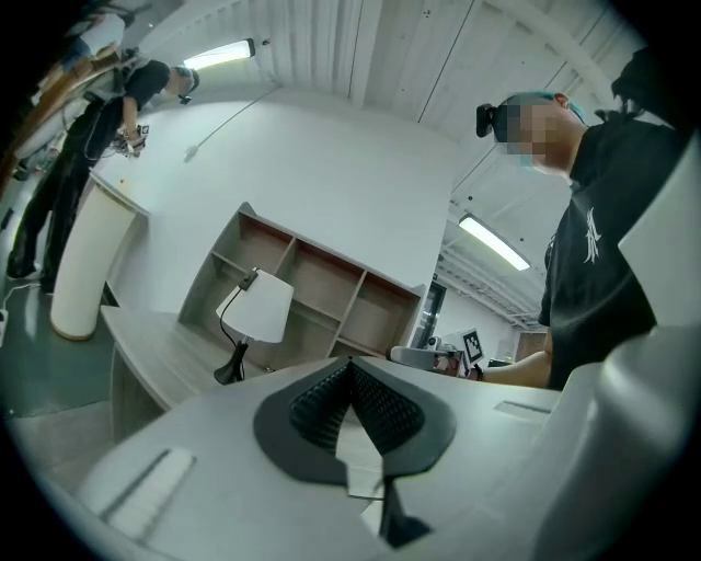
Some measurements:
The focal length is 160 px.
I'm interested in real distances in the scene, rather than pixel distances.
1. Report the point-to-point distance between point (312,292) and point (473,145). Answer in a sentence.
My estimate is 76.0 inches.
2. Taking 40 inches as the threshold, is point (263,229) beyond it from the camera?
Nope.
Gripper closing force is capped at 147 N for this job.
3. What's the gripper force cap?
147 N
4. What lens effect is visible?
Fisheye distortion with dark corners
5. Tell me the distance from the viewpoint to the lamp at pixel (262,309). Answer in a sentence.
I'd say 15.8 inches.
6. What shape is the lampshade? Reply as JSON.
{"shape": "tapered cylinder"}
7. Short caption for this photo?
Gripper view of a desk with a lamp and shelves
